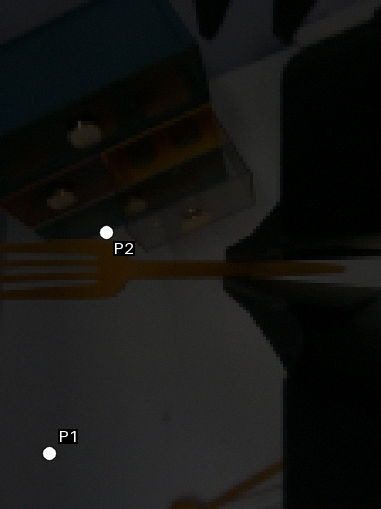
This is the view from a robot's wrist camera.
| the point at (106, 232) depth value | 21.6 in |
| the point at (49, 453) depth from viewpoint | 15.9 in |
